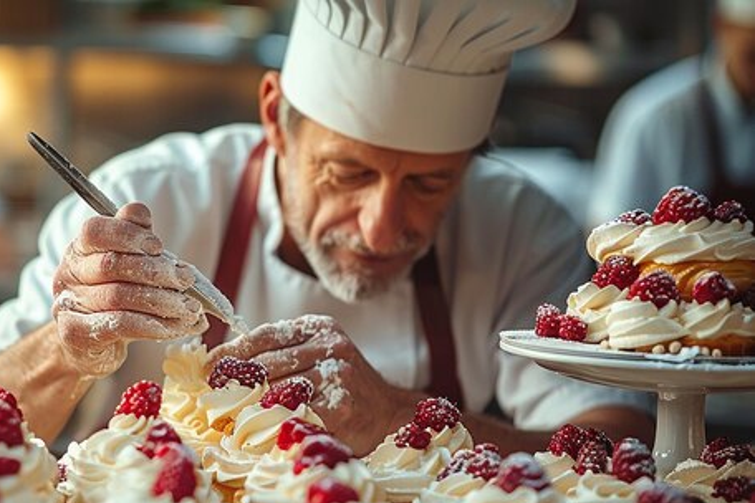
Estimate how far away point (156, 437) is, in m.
2.11
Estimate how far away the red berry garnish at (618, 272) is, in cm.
247.1
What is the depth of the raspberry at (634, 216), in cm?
254.1
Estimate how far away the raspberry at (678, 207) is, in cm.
249.3
